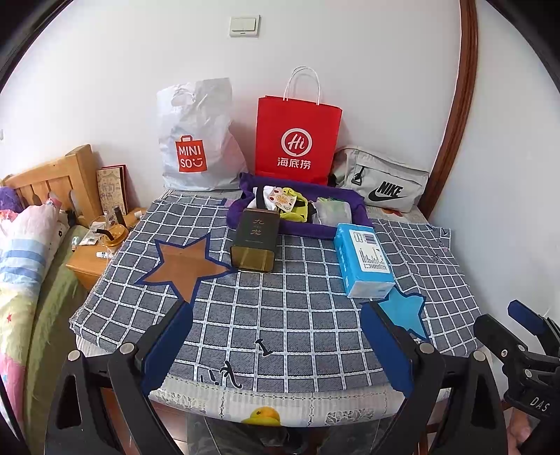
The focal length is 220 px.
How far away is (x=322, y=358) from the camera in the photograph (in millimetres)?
292

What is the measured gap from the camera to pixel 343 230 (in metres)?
0.439

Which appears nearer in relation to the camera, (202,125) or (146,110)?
(202,125)

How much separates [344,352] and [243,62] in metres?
0.774

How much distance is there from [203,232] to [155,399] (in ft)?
1.177

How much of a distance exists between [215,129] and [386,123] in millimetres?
570

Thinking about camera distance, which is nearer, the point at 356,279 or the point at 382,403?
the point at 382,403

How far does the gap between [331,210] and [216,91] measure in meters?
0.406

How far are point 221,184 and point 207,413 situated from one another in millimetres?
540

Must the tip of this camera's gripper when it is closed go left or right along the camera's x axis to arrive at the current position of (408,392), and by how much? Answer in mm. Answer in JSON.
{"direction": "right", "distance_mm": 48}

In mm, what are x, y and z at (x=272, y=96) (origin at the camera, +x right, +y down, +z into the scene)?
(-14, -457, 555)

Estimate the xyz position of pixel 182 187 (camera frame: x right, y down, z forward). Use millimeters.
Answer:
(-278, -163, 578)

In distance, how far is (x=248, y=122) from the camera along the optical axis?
61.5 cm

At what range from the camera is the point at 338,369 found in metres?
0.278

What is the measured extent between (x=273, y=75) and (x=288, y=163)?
11.69 inches

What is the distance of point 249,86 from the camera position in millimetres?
532

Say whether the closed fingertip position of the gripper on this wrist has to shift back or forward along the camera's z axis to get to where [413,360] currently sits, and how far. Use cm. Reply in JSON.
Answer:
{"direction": "back", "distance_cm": 7.1}

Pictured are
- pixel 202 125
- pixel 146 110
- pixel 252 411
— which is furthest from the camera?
pixel 146 110

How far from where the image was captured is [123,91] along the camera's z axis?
1.580ft

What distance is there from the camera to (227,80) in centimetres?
38.7

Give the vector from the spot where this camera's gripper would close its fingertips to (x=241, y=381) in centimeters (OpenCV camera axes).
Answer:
(-4.9, 15.6, 12.0)

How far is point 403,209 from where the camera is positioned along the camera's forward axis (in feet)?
2.135

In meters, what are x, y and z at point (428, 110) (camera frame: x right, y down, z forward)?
(0.563, -0.494, 0.533)

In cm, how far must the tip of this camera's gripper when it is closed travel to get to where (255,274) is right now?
27.3

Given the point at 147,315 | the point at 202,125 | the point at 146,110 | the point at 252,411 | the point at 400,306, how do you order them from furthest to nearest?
1. the point at 146,110
2. the point at 202,125
3. the point at 400,306
4. the point at 147,315
5. the point at 252,411

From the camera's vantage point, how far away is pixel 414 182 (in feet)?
1.963

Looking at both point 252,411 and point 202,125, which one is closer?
point 252,411
